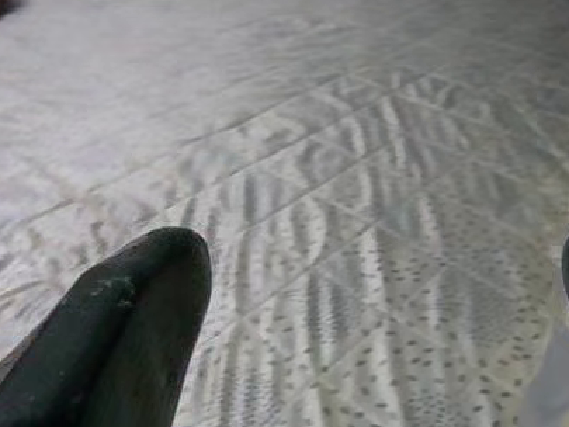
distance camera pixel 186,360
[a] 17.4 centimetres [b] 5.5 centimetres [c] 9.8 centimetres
[c]
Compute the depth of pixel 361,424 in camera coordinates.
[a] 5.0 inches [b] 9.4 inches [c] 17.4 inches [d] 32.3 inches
[c]
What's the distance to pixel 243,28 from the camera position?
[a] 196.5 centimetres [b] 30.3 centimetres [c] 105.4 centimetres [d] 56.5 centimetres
[c]
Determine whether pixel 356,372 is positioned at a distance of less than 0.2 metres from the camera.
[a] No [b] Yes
[a]
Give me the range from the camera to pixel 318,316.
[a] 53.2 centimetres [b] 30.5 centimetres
[a]
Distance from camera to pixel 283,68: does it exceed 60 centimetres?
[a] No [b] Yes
[b]
